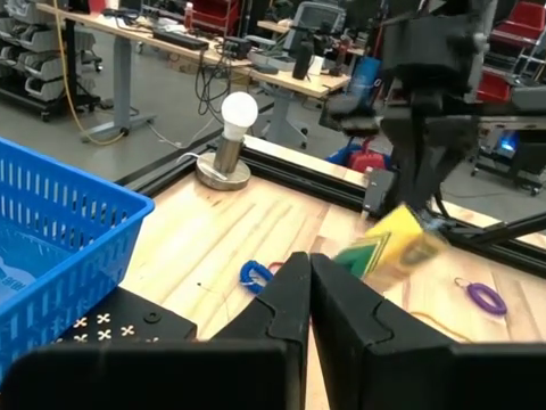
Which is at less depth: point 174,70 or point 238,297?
Point 238,297.
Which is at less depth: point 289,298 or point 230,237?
Point 289,298.
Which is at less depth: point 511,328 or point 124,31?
Point 511,328.
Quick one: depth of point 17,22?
242.0 centimetres.
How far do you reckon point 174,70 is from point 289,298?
477.4 centimetres.
